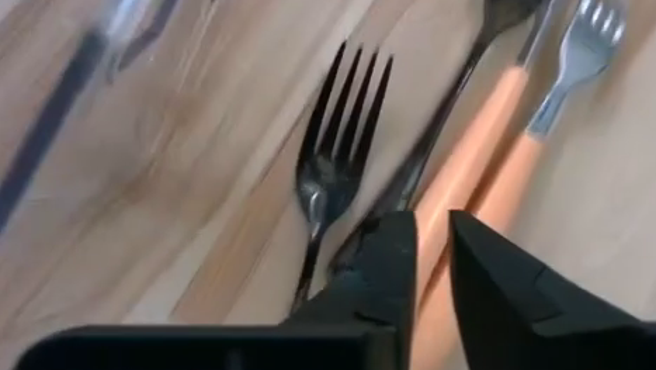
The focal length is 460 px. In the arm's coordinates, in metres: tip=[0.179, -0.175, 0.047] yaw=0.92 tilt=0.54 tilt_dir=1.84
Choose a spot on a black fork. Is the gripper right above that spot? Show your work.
Black fork: at (335, 156)
Going straight down, the gripper lands at: (363, 216)
Gap right in the image ~ -0.011 m
Gap up in the image ~ 0.022 m
Image right, in the arm's axes = (cos(yaw), sin(yaw)) = (cos(0.92), sin(0.92)) = (0.606, 0.796)
Image up, in the arm's axes = (-sin(yaw), cos(yaw)) = (-0.796, 0.606)
Move = gap right * image right + gap up * image up = -0.011 * (0.606, 0.796) + 0.022 * (-0.796, 0.606) = (-0.024, 0.005) m
Target = tip + move = (0.179, -0.175) + (-0.024, 0.005) = (0.155, -0.170) m
Distance to move = sqrt((-0.024)**2 + 0.005**2) = 0.025 m
Lined up (within 0.02 m)? 0.025 >= 0.02, so no
